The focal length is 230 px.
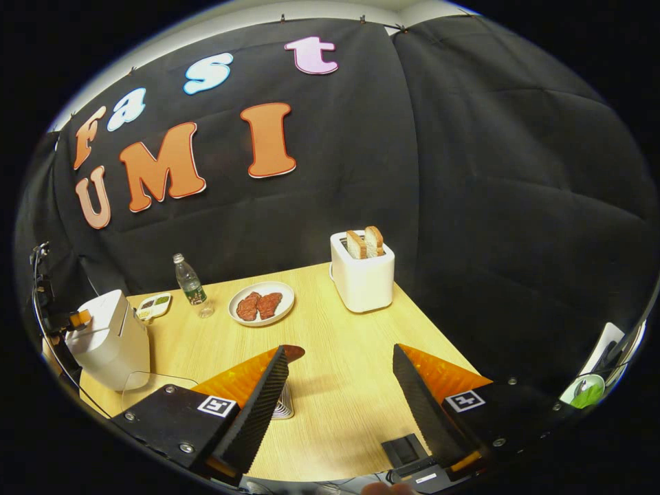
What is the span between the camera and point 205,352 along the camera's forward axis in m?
0.403

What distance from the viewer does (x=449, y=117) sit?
518 millimetres

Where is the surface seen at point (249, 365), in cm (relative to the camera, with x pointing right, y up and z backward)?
(-4.9, -8.0, -10.7)

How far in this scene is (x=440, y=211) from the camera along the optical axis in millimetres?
687

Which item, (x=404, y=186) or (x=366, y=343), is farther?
(x=404, y=186)

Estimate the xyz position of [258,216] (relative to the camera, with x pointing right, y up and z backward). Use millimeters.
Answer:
(-242, 118, -708)

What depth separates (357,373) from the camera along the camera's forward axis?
32.8cm

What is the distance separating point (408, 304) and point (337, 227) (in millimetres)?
411

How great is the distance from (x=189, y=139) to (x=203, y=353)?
0.725 m

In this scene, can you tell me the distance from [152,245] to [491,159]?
1.194 metres

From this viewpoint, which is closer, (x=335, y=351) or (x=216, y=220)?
(x=335, y=351)

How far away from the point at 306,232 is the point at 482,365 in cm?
87.9

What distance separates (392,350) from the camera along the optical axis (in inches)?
14.37

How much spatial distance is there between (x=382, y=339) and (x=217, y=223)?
0.649 m

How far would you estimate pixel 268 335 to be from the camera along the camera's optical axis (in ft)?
1.495

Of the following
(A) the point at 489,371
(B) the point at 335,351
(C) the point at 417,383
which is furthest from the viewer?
(A) the point at 489,371

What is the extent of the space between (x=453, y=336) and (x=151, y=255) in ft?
4.118

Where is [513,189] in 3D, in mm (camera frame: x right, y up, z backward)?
(486, 181, -409)

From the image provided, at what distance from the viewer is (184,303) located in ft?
2.025

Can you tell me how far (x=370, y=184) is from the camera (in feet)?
2.435

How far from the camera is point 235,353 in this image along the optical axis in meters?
0.404

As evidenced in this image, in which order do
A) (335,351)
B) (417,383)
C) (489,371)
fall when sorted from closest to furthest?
(417,383) < (335,351) < (489,371)

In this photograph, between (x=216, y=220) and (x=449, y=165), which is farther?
(x=216, y=220)
